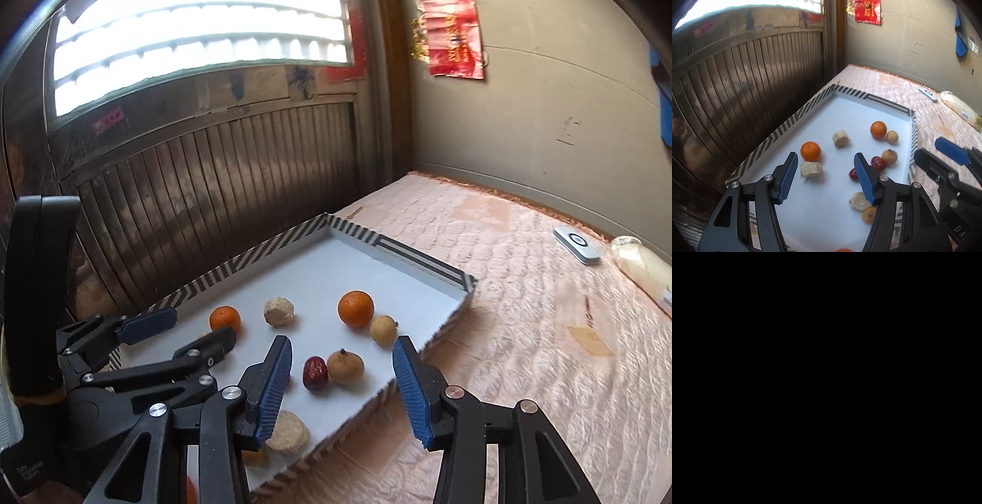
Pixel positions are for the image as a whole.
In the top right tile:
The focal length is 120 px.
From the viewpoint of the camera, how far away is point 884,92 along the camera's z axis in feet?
1.165

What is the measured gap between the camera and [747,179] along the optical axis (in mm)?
151

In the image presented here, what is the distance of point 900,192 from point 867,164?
3.8 centimetres

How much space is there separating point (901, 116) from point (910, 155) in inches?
4.70

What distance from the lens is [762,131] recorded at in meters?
0.328

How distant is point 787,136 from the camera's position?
0.218 meters

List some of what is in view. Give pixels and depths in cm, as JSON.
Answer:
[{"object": "jujube", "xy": [878, 163], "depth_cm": 16.0}, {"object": "white tray", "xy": [865, 112], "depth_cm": 27.2}]

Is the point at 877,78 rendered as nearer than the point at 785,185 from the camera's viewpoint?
No

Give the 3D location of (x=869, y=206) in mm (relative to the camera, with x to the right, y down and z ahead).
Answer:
(55, 101, 118)

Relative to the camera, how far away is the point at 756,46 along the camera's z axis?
0.688 feet

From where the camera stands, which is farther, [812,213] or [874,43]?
[874,43]

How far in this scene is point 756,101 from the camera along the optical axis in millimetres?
278

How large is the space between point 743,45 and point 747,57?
0.034m

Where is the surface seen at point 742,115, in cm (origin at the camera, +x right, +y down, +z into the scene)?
(-20.6, -2.7, 24.6)

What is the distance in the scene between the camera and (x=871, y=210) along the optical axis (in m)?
0.111

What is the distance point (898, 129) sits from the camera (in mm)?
231

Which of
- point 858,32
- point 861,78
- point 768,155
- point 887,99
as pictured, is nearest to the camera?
point 768,155

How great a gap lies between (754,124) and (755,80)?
121mm
